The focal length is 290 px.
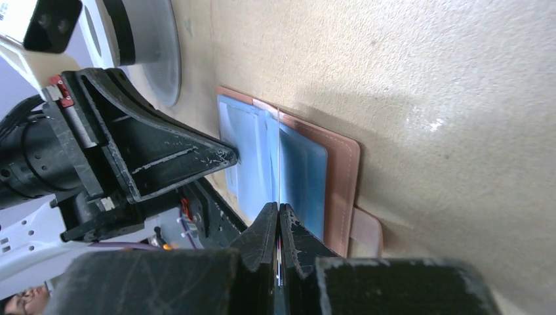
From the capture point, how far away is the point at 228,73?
0.761 feet

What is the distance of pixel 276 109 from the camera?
0.629 ft

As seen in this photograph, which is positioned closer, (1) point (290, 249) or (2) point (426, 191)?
(1) point (290, 249)

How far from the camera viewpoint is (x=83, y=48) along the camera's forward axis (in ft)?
1.717

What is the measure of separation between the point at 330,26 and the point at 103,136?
0.168m

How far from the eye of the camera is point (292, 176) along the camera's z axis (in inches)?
7.51

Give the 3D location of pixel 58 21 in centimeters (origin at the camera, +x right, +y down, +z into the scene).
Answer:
(-15.4, -9.6, 19.3)

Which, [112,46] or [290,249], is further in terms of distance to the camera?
[112,46]

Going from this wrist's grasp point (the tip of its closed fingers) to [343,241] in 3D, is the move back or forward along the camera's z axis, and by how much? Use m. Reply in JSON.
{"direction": "forward", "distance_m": 0.025}

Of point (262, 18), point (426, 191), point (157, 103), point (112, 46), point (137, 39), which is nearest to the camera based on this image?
point (426, 191)

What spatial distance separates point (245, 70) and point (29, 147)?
16.2 centimetres

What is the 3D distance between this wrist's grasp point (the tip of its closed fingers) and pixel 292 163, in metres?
0.047

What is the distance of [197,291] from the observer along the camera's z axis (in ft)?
0.098

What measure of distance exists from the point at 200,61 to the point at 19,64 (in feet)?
0.426

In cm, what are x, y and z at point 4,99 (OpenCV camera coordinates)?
(-48.7, -10.8, 49.1)

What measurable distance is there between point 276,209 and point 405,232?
0.065 metres

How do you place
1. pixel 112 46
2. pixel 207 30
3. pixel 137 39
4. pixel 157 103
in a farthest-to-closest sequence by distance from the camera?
pixel 157 103 > pixel 137 39 > pixel 112 46 > pixel 207 30

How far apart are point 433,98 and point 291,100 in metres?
0.088

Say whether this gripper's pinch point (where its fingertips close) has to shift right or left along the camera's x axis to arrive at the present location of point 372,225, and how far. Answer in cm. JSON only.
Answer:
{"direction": "right", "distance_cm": 5.0}

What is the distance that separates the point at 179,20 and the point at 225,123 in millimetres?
121

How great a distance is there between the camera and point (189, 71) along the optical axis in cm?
29.7

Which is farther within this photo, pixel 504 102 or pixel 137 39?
pixel 137 39

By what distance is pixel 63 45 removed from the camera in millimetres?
205

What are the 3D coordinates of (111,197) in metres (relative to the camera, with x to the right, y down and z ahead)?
(-0.122, 0.026, 0.200)

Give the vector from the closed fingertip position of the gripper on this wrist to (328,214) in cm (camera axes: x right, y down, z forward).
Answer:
(3.0, 0.7, 2.9)

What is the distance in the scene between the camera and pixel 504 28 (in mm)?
85

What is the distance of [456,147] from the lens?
0.351 feet
